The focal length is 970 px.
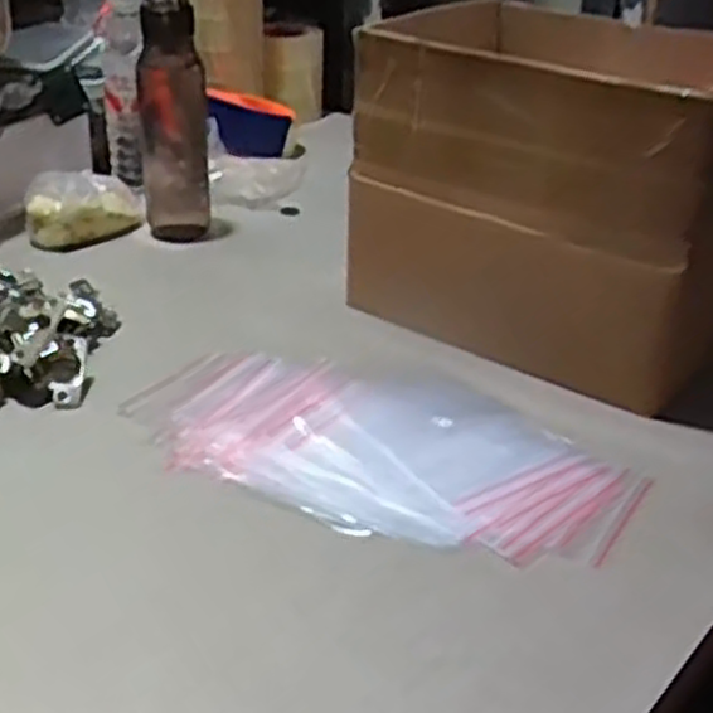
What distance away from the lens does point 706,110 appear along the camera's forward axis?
2.133ft

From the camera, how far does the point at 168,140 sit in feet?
3.048

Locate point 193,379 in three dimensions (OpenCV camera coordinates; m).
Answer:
(-0.127, 0.018, 0.758)

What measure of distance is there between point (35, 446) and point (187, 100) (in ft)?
1.320

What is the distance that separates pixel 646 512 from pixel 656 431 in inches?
4.43

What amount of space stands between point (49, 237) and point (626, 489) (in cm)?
64.1

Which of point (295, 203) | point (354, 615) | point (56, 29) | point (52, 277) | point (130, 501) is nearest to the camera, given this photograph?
point (354, 615)

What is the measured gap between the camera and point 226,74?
4.394 ft

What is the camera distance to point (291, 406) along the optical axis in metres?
0.719

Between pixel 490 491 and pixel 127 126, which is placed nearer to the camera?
pixel 490 491

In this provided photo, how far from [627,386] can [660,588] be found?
23.4cm

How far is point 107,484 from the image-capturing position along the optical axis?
2.157 ft

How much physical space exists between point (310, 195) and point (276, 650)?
0.716 m

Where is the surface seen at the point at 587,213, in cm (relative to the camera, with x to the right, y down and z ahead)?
(18.2, -11.2, 77.6)

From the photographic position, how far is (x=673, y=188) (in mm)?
691

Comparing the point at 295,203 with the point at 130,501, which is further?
the point at 295,203

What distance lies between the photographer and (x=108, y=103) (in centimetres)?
108.7

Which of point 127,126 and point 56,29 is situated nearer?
point 127,126

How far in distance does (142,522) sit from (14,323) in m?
0.224

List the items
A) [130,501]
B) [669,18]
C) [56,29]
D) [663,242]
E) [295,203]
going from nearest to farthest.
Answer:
1. [130,501]
2. [663,242]
3. [295,203]
4. [56,29]
5. [669,18]

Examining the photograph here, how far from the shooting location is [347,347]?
34.06 inches

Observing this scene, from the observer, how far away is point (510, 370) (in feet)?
2.716

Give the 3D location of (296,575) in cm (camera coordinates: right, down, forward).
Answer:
(-3.5, 12.9, 56.9)
